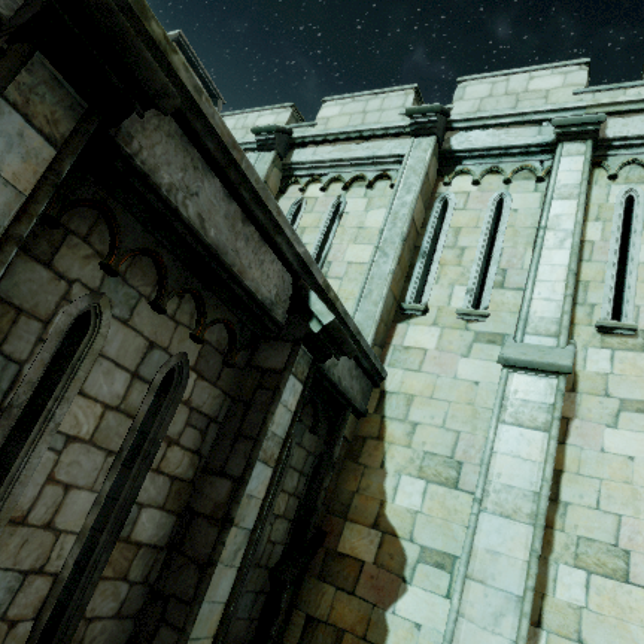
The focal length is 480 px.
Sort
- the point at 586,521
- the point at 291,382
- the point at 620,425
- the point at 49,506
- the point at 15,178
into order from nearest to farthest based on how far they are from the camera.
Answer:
the point at 15,178 < the point at 49,506 < the point at 291,382 < the point at 586,521 < the point at 620,425

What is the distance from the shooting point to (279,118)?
12.1 metres

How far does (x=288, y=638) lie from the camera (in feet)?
19.4

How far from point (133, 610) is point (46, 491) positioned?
153 cm

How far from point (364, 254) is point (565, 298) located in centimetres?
363

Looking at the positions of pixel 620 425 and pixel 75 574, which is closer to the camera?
pixel 75 574

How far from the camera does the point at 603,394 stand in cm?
629

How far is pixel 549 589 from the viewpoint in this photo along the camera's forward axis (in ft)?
17.4

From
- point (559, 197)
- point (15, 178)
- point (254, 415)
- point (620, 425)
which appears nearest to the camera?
point (15, 178)

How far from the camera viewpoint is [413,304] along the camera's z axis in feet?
26.1

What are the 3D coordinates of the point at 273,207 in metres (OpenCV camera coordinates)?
(-0.45, -1.06, 4.48)

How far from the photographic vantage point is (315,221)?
33.1ft

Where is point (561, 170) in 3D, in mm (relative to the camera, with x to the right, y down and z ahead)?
(3893, -2453, 7963)

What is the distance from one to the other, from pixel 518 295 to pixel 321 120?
258 inches

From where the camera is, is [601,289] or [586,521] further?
[601,289]

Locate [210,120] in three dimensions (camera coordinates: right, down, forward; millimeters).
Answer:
(-846, -1530, 3669)

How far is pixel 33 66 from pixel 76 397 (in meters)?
2.04

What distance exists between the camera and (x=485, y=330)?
24.3 feet

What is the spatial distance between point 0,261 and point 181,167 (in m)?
1.67

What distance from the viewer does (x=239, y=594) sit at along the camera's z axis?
5260 mm

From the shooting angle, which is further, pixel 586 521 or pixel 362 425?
pixel 362 425

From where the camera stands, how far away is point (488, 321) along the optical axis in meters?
7.48

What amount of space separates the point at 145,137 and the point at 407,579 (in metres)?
5.62
